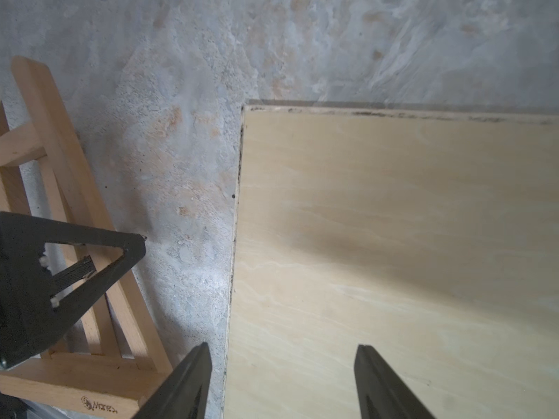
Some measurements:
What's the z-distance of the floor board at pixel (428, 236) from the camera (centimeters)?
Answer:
12.7 centimeters.
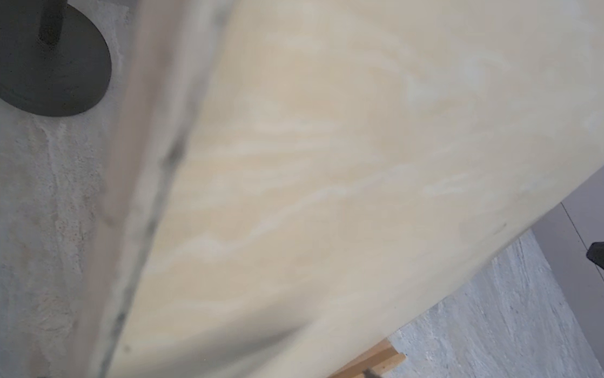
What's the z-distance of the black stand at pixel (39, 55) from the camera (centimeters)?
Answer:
25.5 centimeters.
